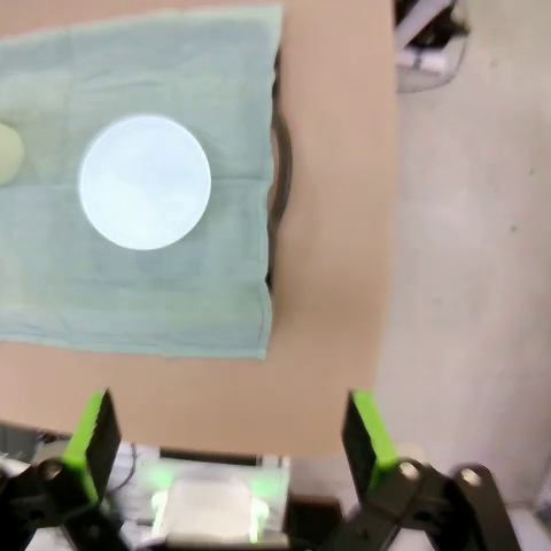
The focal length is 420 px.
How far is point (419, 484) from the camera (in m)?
0.088
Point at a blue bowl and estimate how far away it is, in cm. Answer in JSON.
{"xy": [144, 180], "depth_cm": 33.8}
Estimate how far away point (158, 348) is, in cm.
42.5
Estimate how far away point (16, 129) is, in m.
0.383
